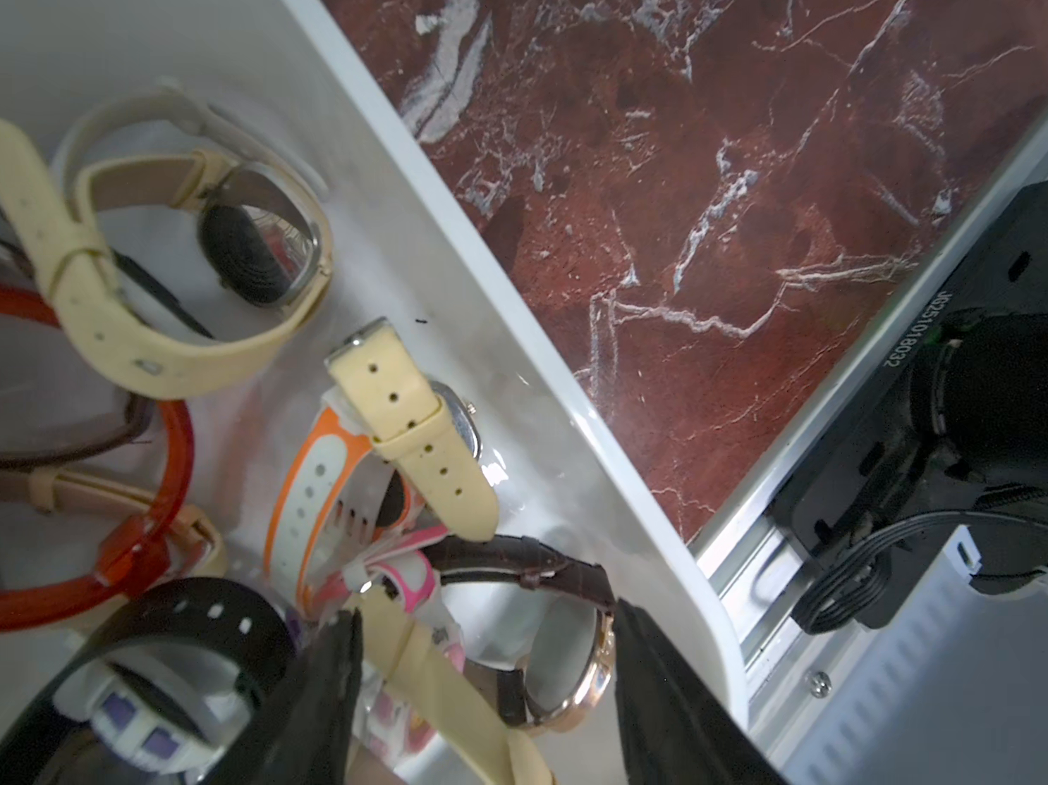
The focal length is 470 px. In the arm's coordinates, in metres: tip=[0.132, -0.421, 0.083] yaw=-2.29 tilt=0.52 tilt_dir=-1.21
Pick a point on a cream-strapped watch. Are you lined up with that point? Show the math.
Cream-strapped watch: at (406, 419)
Spot straight below the gripper: (452, 550)
Gap right in the image: about -0.014 m
Gap up in the image: about 0.039 m
Image right, in the arm's axes = (cos(yaw), sin(yaw)) = (cos(-2.29), sin(-2.29)) = (-0.659, -0.752)
Image up, in the arm's axes = (-sin(yaw), cos(yaw)) = (0.752, -0.659)
Move = gap right * image right + gap up * image up = -0.014 * (-0.659, -0.752) + 0.039 * (0.752, -0.659) = (0.039, -0.015) m
Target = tip + move = (0.132, -0.421) + (0.039, -0.015) = (0.171, -0.436) m
Distance to move = sqrt(0.039^2 + (-0.015)^2) = 0.042 m
Lined up (within 0.02 m)? 0.042 >= 0.02, so no
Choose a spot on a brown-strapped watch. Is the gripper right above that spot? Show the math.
Brown-strapped watch: at (542, 695)
Spot straight below the gripper: (452, 550)
Gap right in the image: about 0.029 m
Gap up in the image: about -0.047 m
Image right, in the arm's axes = (cos(yaw), sin(yaw)) = (cos(-2.29), sin(-2.29)) = (-0.659, -0.752)
Image up, in the arm's axes = (-sin(yaw), cos(yaw)) = (0.752, -0.659)
Move = gap right * image right + gap up * image up = 0.029 * (-0.659, -0.752) + (-0.047) * (0.752, -0.659) = (-0.054, 0.009) m
Target = tip + move = (0.132, -0.421) + (-0.054, 0.009) = (0.078, -0.412) m
Distance to move = sqrt((-0.054)^2 + 0.009^2) = 0.055 m
Lined up (within 0.02 m)? 0.055 >= 0.02, so no
